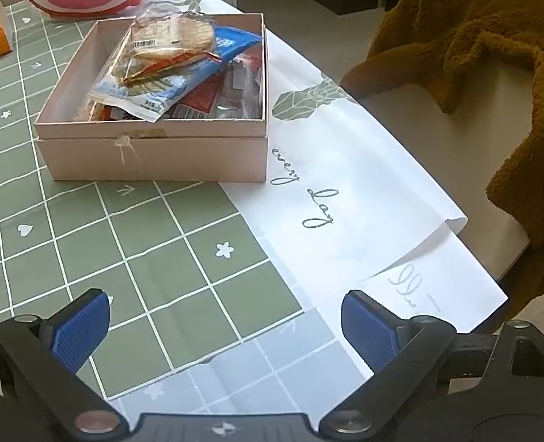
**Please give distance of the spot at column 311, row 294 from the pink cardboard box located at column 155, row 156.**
0.166 m

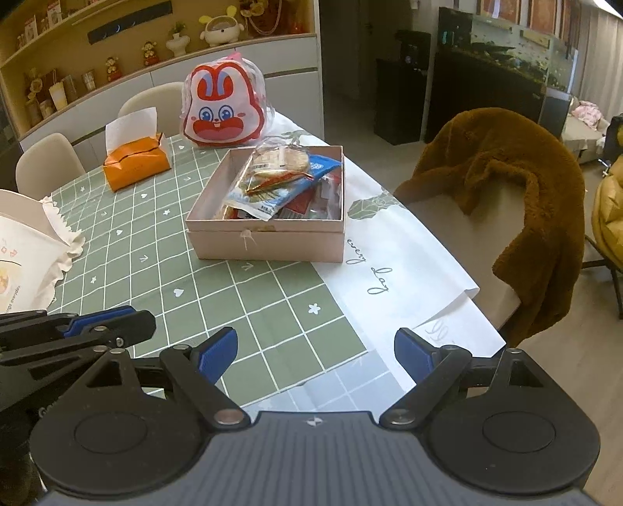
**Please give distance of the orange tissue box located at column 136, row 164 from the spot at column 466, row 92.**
2.036 m

